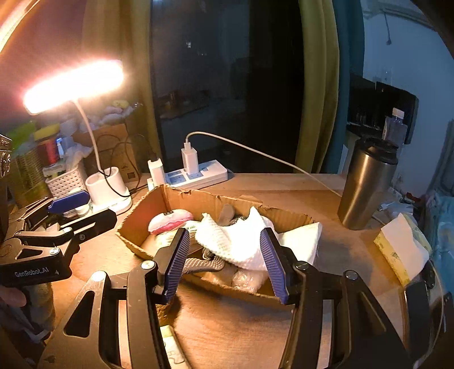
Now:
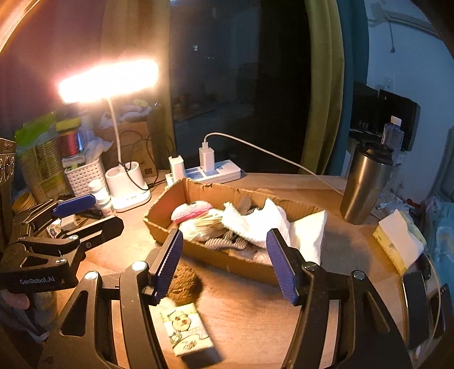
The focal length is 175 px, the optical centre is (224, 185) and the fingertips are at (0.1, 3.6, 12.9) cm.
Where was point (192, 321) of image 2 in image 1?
[166, 344]
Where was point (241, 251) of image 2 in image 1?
[218, 271]
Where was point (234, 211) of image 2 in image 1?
[212, 223]
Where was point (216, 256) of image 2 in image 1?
[189, 277]
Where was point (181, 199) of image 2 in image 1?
[159, 207]
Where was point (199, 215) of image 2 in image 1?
[177, 225]
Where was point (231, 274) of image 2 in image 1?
[211, 293]
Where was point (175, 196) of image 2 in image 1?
[151, 205]
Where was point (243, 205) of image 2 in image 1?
[225, 214]
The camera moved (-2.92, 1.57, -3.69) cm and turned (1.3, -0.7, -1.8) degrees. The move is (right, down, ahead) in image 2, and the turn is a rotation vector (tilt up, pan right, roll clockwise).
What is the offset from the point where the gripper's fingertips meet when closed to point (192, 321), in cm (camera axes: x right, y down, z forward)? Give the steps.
Match in image 1: (166, 344)
Lens distortion: too large to triangulate
Depth ~ 15.7 cm
Right of the camera ~ -3.8 cm
Down from the camera ~ 15.8 cm
From the fingertips = (right, down, depth) - fingertips = (-3.8, 15.8, 15.7) - (0.1, 3.6, 12.9) = (-3.9, 12.2, 2.8) cm
If I closed now, would that point be between the fingertips? no
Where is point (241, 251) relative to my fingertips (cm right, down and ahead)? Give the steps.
Match in image 1: (218, 271)
Lens distortion: too large to triangulate
Depth ~ 21.2 cm
Right of the camera ~ 2.2 cm
Down from the camera ~ 8.4 cm
From the fingertips = (right, down, depth) - fingertips = (2.2, 8.4, 21.2) - (0.1, 3.6, 12.9) = (2.1, 4.8, 8.3) cm
If I closed now, would that point be between the fingertips? no
